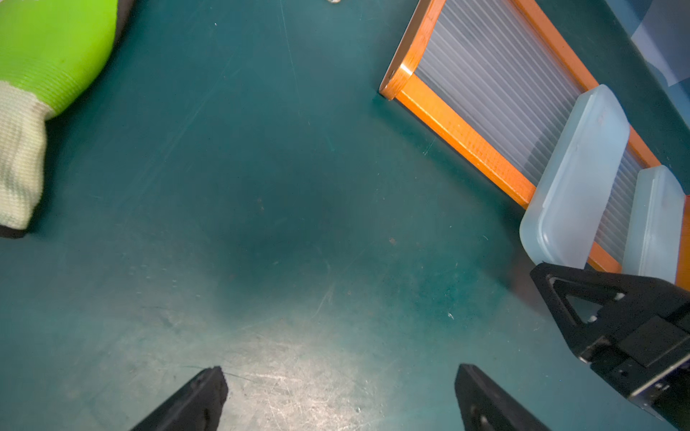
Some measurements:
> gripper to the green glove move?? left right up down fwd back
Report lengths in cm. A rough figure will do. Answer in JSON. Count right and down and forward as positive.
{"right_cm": -14, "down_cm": -12, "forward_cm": 9}
